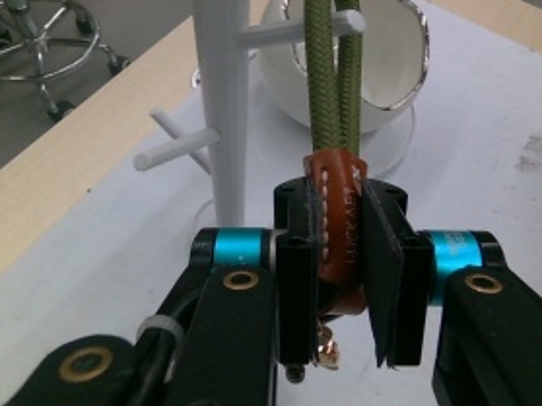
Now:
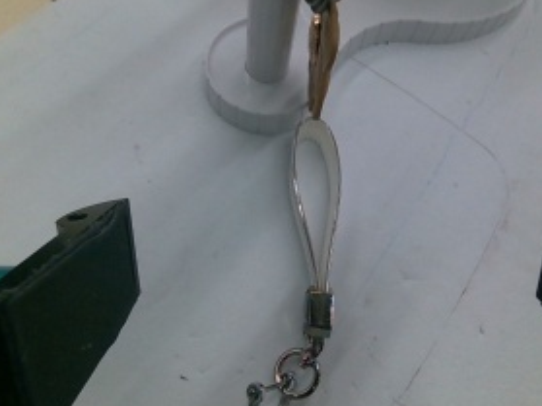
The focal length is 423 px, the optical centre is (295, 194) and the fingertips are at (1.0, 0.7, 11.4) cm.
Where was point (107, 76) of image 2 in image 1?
[128, 243]
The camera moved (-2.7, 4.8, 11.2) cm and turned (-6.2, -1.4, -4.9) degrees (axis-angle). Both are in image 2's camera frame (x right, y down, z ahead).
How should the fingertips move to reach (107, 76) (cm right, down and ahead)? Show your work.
Same point in image 1: (128, 243)
Lens distortion: small
Without the rotation = (128, 243) rotated by (6.2, 1.4, 4.9) degrees = (139, 183)
Parallax in y = 183 - 76 = 107 px
Pixels from centre = 183 - 194 = -11 px
Depth = (focal length * move down - pixels from centre * move ahead) / parallax = (423 * 4.8 - (-11) * 11.2) / 107 = (2030.4 - (-123.2)) / 107 = 2153.6 / 107 = 20.1 cm
Right of the camera = (x - centre x) * depth / focal length = (107 - 295) * 20.1 / 423 = -8.9 cm
Down from the camera = (y - centre y) * depth / focal length = (76 - 194) * 20.1 / 423 = -5.6 cm
Offset = (right, down, depth) - fingertips = (-8.9, -5.6, 20.1) - (1.0, 0.7, 11.4) = (-9.9, -6.3, 8.7) cm
Would the fingertips close on that exact spot? no
